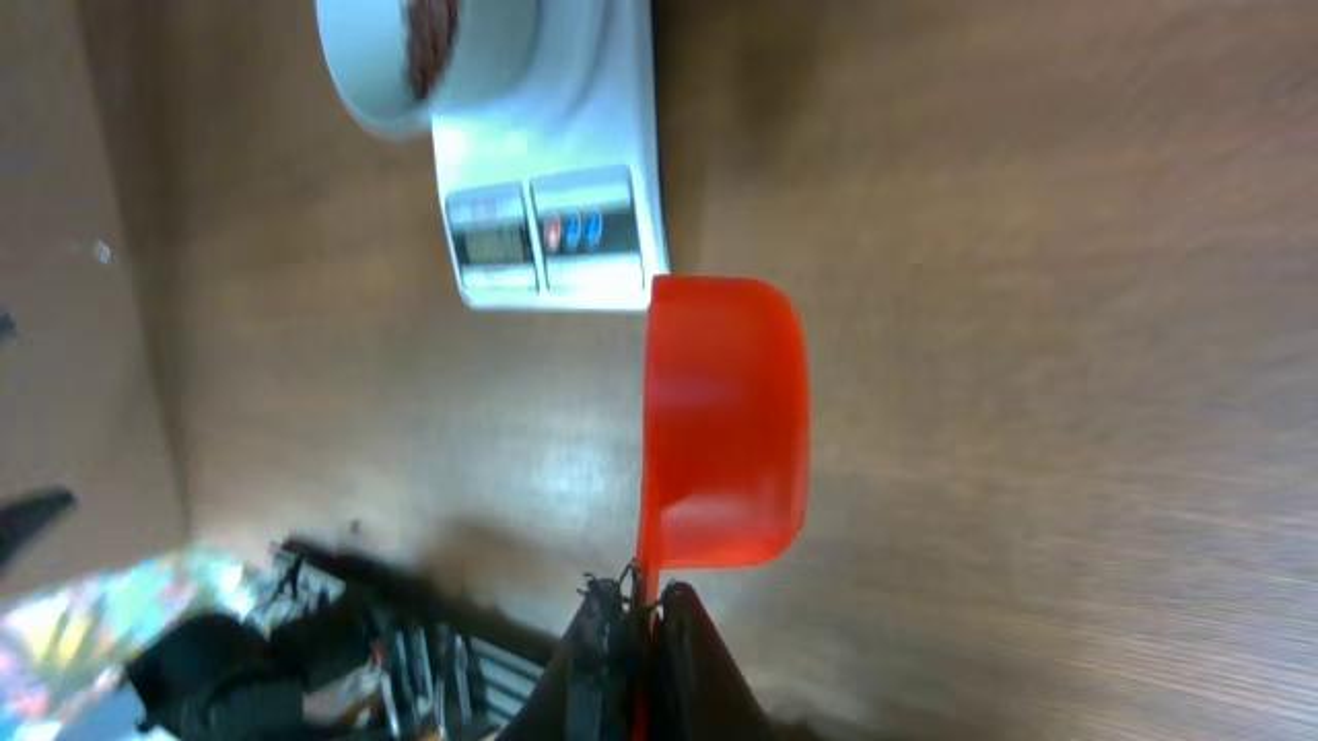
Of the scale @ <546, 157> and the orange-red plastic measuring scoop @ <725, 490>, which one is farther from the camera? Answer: The more distant is the scale.
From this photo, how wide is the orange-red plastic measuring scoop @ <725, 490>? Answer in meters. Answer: About 0.024 meters across.
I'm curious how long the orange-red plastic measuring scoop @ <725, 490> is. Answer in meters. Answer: Estimated 0.046 meters.
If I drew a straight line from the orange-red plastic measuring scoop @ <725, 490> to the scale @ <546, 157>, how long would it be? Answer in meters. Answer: About 0.267 meters, straight-line.
